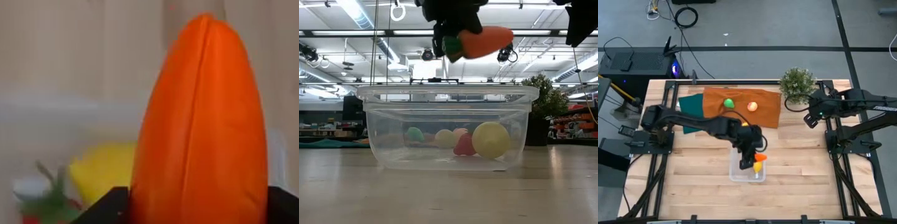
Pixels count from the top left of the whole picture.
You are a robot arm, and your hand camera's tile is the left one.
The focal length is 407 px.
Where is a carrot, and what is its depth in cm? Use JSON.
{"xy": [198, 210], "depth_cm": 9.1}
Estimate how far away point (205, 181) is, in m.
0.09
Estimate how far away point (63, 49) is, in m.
0.26
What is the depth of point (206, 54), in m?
0.10
